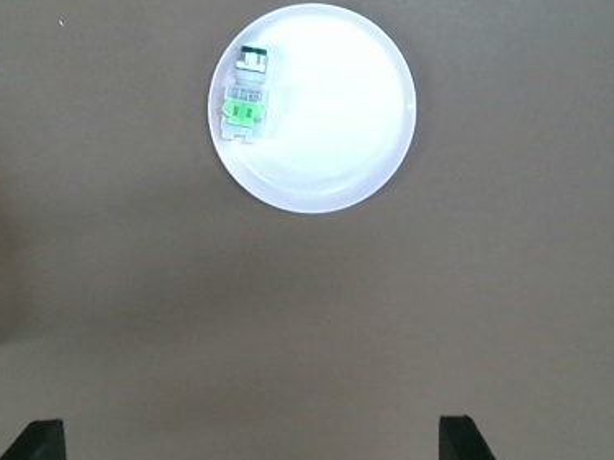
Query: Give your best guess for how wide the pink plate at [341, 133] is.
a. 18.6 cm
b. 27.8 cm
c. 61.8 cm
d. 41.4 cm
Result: a. 18.6 cm
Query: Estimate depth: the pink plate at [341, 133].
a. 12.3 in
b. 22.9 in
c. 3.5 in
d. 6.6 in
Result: b. 22.9 in
